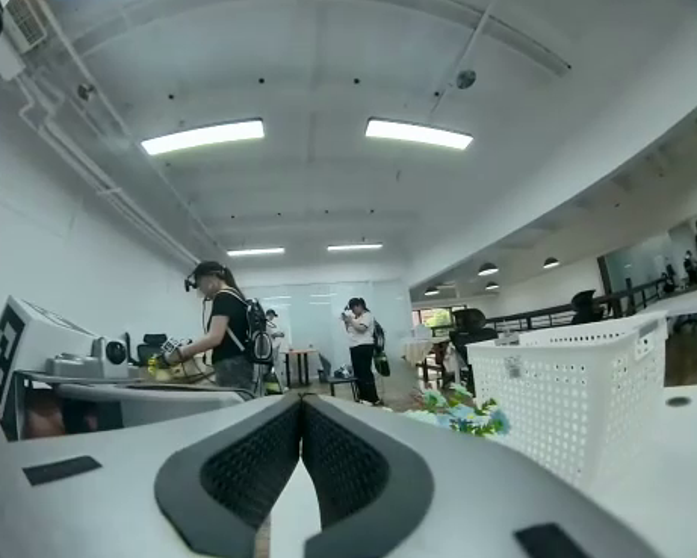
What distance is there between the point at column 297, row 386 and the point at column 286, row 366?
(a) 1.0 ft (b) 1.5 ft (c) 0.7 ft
(b) 1.5 ft
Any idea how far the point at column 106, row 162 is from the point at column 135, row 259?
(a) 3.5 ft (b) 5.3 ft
(b) 5.3 ft
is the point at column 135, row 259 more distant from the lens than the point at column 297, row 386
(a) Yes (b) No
(b) No
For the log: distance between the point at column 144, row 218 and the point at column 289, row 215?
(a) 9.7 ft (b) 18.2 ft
(a) 9.7 ft
